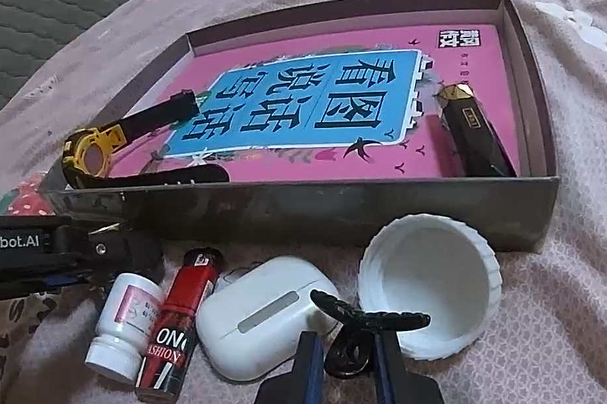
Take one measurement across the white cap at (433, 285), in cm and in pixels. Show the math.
Real size ~ 5.0 cm
Edges: (382, 229), (479, 336)
Apparent size = sqrt((479 - 382)**2 + (336 - 229)**2) = 144 px
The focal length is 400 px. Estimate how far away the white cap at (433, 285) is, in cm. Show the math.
Depth = focal length * real size / apparent size = 400 * 5.0 / 144 = 13.9 cm
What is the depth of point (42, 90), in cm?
44.3
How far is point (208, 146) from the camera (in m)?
0.24
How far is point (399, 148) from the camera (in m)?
0.20
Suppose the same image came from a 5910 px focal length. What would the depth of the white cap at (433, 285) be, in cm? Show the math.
Depth = focal length * real size / apparent size = 5910 * 5.0 / 144 = 205.2 cm
